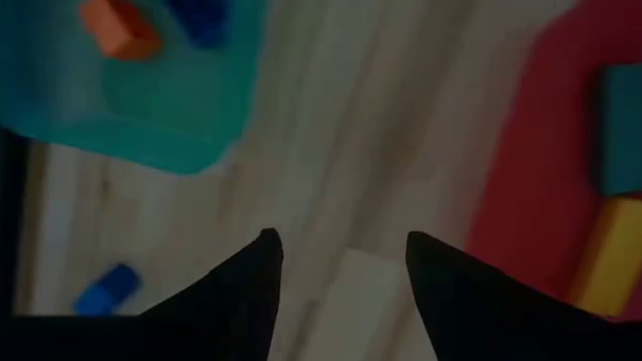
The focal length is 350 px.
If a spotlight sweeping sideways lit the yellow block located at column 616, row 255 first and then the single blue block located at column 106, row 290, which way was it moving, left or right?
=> left
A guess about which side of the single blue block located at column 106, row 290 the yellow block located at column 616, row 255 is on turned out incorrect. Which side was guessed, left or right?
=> left
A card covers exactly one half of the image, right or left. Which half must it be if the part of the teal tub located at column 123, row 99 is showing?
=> right
